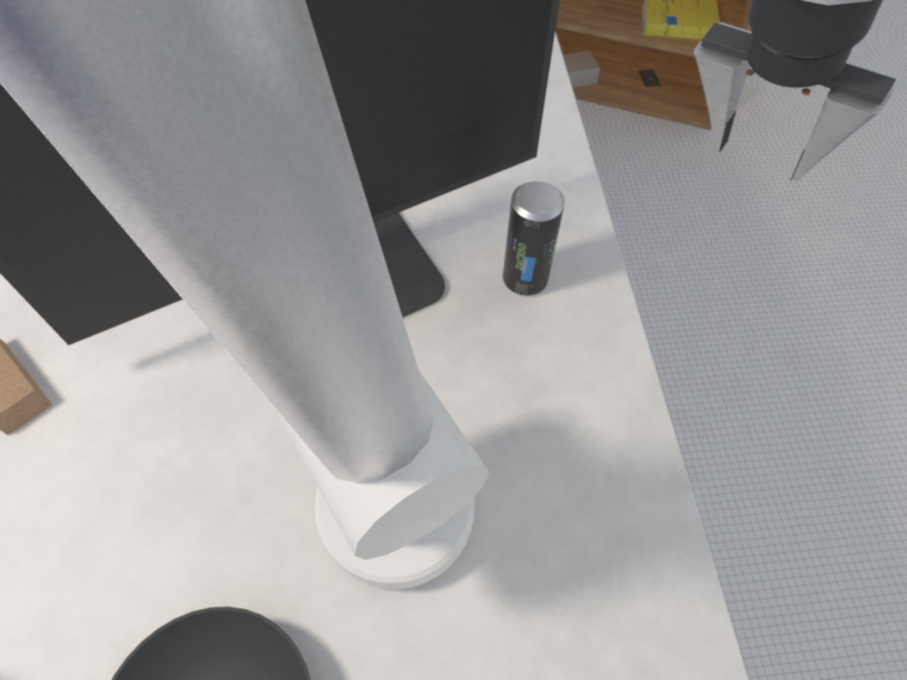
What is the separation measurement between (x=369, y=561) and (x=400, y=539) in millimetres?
99

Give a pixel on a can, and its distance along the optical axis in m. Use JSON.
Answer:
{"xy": [532, 236], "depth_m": 0.662}

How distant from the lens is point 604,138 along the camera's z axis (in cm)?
202.1

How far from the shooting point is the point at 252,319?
9.54 inches

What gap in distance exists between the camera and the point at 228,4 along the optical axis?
150 mm

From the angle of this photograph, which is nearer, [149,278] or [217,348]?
[149,278]

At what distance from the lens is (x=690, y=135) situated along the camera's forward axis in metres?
2.03

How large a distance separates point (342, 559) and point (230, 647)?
0.378ft

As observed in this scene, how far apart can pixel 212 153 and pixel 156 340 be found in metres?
0.61

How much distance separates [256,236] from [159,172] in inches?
1.44

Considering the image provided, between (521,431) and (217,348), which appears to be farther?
(217,348)

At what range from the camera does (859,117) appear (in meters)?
0.38

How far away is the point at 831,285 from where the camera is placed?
5.677 ft

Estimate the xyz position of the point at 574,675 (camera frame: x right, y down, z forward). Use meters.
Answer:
(0.101, 0.280, 0.549)

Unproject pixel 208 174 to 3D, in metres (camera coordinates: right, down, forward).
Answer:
(-0.066, -0.045, 0.178)

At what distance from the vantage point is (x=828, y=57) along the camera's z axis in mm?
364

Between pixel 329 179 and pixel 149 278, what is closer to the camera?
pixel 329 179

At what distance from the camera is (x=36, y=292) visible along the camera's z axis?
0.56 metres
